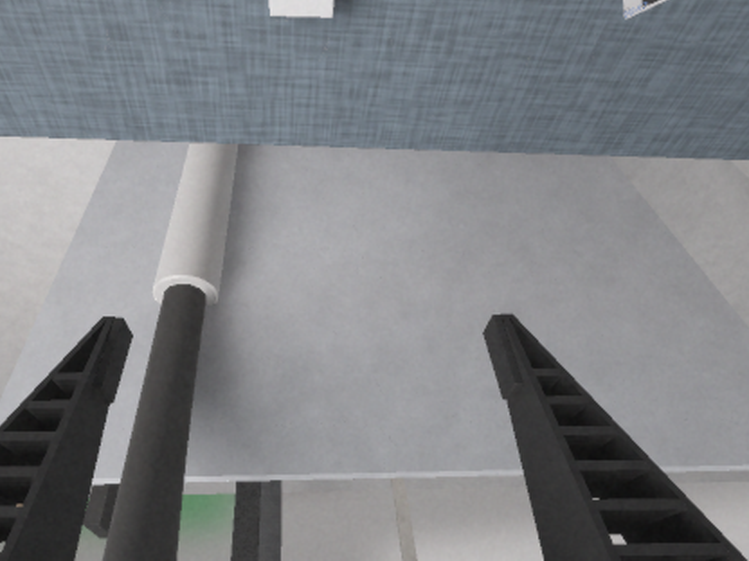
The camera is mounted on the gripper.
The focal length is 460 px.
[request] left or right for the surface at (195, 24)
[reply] Left.
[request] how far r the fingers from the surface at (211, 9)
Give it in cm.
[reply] 35.0 cm.
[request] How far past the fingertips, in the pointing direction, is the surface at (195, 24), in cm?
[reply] 33.7 cm.
